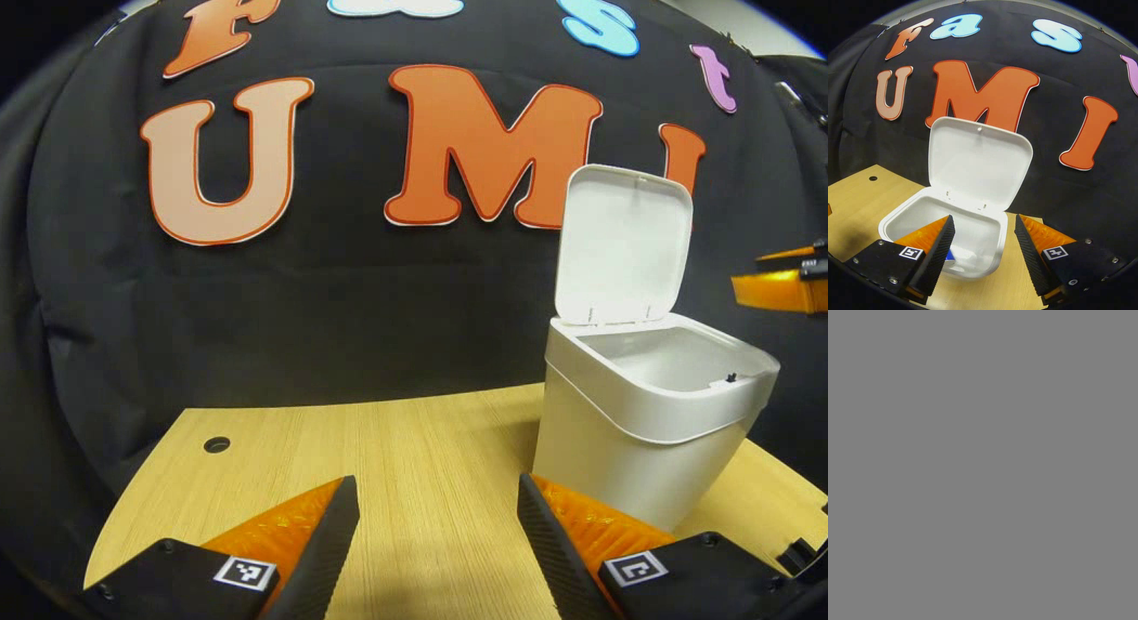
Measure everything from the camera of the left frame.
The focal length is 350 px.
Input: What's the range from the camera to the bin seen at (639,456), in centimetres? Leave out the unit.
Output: 20.3
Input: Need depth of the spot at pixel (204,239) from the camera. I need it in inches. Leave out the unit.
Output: 19.4
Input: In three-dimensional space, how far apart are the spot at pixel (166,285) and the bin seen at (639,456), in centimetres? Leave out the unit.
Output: 72.6
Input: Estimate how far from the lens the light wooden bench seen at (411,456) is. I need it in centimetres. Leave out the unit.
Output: 52.1
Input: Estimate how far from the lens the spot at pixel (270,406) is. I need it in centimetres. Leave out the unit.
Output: 64.9
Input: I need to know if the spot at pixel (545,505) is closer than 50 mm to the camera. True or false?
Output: false
